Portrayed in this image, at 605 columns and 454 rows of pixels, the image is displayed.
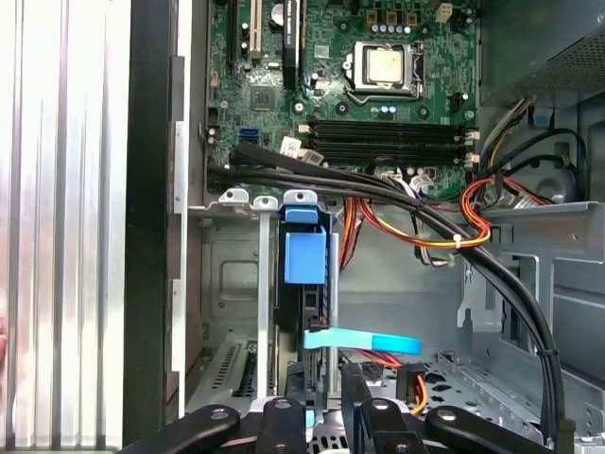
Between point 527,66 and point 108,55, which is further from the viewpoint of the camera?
point 108,55

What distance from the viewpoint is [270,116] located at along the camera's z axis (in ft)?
1.101

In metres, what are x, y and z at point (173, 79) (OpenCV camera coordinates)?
(-0.062, -0.073, 0.179)

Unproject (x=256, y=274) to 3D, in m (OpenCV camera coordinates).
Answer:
(-0.043, 0.040, 0.347)

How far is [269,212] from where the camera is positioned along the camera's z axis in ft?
0.646

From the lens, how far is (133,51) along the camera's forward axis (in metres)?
0.173

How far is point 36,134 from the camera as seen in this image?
1.110ft

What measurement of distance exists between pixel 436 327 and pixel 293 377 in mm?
258

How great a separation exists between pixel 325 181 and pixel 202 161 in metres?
0.126

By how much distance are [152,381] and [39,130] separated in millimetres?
288

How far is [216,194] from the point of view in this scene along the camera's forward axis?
33.2 cm

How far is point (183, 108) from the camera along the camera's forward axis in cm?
18.1

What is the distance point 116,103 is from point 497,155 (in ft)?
1.177

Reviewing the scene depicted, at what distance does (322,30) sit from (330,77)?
4.4 centimetres

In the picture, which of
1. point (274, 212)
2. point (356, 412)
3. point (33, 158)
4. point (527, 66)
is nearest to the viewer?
point (356, 412)

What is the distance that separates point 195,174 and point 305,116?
4.39 inches

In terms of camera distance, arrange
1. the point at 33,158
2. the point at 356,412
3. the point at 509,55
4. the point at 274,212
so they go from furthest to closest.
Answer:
the point at 33,158, the point at 509,55, the point at 274,212, the point at 356,412

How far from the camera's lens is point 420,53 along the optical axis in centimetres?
34.0

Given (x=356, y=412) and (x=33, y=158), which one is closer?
(x=356, y=412)

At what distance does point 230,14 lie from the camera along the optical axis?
328mm

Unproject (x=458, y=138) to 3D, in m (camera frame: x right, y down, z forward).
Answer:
(0.141, -0.085, 0.338)

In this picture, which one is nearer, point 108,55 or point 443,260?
point 443,260

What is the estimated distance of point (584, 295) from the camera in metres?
0.231
